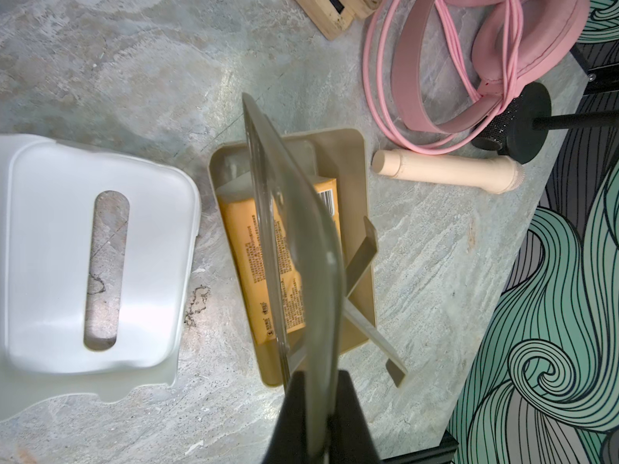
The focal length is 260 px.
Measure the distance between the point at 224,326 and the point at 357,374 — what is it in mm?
212

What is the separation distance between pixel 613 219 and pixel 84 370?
73.8cm

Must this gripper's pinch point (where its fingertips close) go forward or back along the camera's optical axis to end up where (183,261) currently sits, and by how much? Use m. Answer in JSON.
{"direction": "forward", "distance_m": 0.155}

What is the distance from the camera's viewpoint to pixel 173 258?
246mm

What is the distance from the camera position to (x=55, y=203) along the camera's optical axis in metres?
0.205

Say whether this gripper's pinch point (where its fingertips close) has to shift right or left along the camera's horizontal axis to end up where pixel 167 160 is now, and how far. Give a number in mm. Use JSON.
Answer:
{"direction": "left", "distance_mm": 124}

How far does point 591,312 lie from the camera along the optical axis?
1.363ft

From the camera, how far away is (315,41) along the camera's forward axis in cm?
24.9

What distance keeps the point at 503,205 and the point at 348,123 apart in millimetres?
318

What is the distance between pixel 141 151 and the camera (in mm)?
220

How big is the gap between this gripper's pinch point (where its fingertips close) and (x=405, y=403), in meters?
0.444

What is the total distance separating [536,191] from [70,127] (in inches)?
24.63

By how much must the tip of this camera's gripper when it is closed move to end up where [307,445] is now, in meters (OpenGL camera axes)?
(-0.004, 0.000, 0.027)

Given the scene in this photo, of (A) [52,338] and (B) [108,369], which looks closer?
(A) [52,338]

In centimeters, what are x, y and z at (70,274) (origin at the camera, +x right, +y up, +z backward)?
(-19.2, -3.2, -21.7)

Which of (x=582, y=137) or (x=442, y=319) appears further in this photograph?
(x=582, y=137)

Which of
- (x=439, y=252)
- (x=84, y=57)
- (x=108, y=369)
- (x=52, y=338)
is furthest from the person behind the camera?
(x=439, y=252)

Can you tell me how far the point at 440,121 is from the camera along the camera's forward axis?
325 mm

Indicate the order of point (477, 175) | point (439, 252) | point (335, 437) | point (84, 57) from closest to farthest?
1. point (335, 437)
2. point (84, 57)
3. point (477, 175)
4. point (439, 252)

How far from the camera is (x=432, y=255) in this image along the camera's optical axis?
38.0cm

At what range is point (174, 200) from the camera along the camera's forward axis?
23.5cm

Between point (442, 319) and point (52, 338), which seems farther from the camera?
point (442, 319)

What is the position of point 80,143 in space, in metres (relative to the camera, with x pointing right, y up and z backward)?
(-0.172, 0.062, -0.204)

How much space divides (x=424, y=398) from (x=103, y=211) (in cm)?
53.8

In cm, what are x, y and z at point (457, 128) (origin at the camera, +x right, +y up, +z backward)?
(16.5, 10.7, -28.4)

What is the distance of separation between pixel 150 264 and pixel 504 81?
1.265 ft

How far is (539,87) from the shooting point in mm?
357
